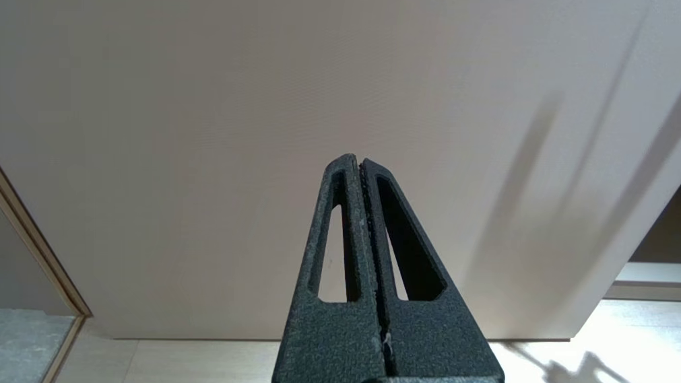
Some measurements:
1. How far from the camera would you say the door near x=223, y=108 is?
Roughly 54.1 centimeters.
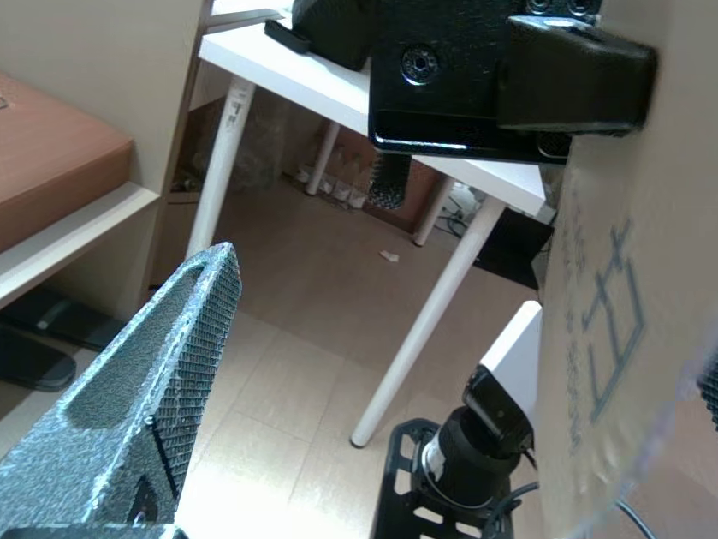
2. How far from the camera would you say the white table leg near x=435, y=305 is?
Roughly 106.8 centimeters.
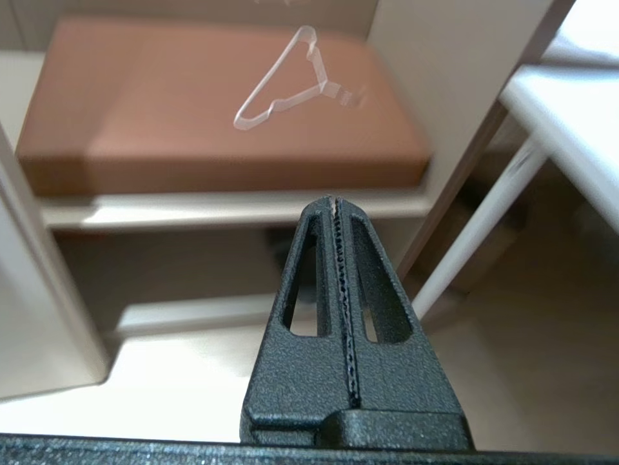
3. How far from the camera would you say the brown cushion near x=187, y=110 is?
Roughly 71.1 centimeters.
